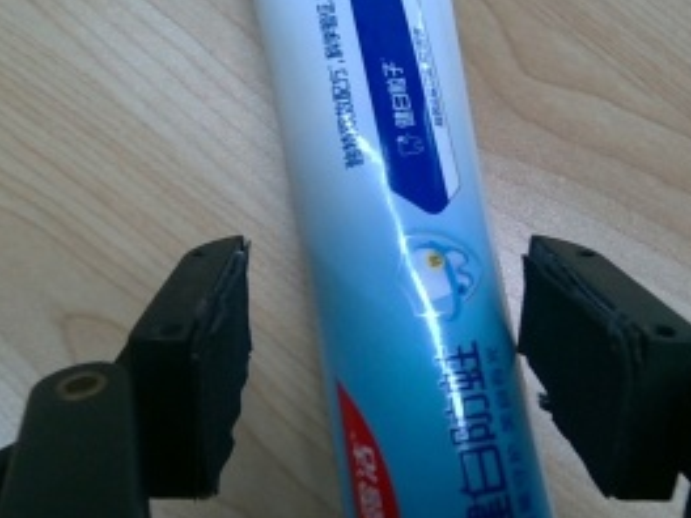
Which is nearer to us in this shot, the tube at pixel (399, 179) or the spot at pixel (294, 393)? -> The tube at pixel (399, 179).
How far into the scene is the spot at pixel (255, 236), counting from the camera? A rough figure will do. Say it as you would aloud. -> One hundred thirty-seven millimetres.
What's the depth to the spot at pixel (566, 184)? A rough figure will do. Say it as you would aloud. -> One hundred forty millimetres.
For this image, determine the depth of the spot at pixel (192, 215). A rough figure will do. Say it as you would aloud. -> One hundred thirty-seven millimetres.
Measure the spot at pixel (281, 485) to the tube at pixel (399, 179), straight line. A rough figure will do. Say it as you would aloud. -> Seventy-two millimetres.
